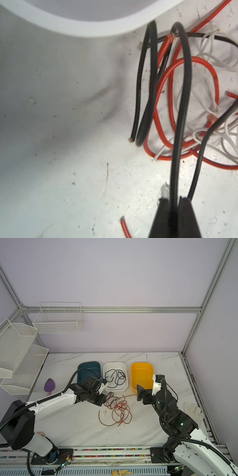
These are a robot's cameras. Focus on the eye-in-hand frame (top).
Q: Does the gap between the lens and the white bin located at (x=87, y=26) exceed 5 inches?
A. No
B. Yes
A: A
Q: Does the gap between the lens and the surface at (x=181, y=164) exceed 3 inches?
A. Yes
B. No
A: A
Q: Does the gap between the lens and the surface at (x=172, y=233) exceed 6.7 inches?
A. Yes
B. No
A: B
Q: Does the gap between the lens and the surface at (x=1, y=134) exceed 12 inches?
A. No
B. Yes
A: A
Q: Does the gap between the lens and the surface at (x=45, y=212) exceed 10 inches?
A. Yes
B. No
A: B
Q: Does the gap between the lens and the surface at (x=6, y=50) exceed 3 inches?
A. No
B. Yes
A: B
